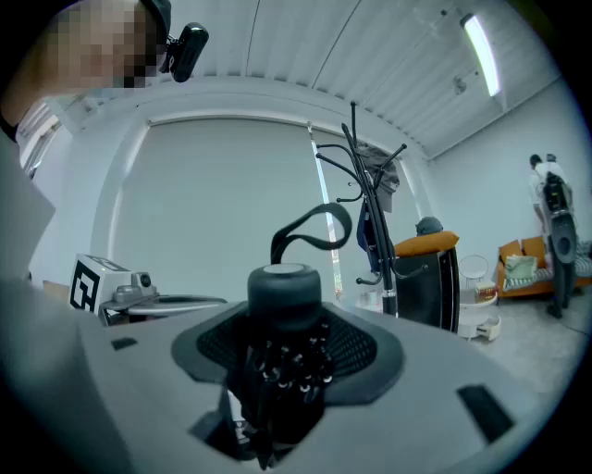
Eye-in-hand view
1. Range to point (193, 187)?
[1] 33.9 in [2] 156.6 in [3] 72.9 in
[1] 33.9 in
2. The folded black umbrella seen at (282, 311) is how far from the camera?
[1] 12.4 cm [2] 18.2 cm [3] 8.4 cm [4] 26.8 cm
[3] 8.4 cm
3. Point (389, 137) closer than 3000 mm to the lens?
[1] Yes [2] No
[1] Yes
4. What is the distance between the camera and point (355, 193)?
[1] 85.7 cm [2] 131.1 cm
[2] 131.1 cm
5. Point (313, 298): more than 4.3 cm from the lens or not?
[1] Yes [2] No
[1] Yes
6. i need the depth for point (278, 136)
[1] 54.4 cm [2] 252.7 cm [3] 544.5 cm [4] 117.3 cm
[4] 117.3 cm
